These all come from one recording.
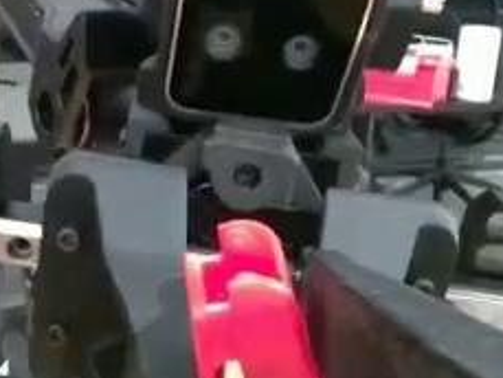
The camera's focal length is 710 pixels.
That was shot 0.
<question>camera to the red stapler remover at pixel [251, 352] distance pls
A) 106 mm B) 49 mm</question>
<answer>A) 106 mm</answer>
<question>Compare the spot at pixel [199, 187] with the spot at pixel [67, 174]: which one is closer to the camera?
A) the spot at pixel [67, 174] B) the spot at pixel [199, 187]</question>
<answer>A) the spot at pixel [67, 174]</answer>
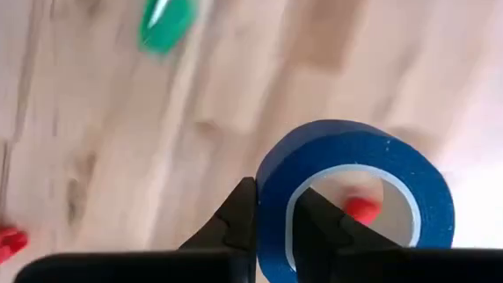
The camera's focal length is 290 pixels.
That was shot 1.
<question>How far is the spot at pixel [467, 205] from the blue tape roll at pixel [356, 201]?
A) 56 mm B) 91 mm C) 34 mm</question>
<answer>B) 91 mm</answer>
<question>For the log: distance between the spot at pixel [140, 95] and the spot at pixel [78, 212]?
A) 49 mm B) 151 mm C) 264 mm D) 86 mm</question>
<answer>D) 86 mm</answer>
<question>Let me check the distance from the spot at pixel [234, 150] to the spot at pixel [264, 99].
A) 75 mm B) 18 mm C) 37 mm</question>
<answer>C) 37 mm</answer>
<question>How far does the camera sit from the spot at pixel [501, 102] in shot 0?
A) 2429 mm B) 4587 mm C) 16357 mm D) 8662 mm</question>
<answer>A) 2429 mm</answer>
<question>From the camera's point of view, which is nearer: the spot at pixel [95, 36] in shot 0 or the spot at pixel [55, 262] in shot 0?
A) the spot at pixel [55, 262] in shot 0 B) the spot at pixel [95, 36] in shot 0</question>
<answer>A) the spot at pixel [55, 262] in shot 0</answer>
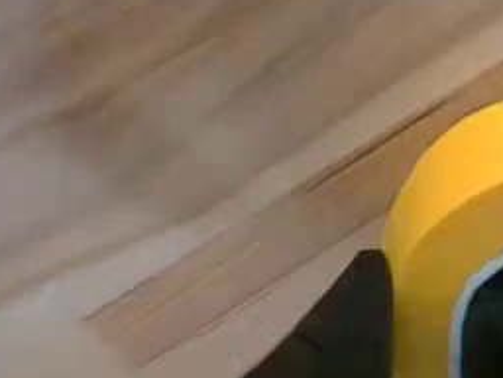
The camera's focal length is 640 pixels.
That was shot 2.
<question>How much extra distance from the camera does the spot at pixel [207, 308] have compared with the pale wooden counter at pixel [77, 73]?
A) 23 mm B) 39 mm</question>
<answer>A) 23 mm</answer>
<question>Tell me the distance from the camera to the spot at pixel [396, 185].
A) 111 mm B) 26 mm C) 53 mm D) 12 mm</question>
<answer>A) 111 mm</answer>
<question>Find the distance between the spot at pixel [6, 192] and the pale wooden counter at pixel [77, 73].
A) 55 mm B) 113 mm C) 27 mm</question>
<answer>C) 27 mm</answer>
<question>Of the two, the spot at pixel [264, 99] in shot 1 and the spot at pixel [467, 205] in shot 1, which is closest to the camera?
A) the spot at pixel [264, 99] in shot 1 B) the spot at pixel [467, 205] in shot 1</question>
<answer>A) the spot at pixel [264, 99] in shot 1</answer>
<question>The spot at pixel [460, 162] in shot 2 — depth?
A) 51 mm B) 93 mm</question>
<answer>B) 93 mm</answer>
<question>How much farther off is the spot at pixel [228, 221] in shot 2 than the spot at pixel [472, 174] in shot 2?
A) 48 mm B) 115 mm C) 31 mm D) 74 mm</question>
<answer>C) 31 mm</answer>
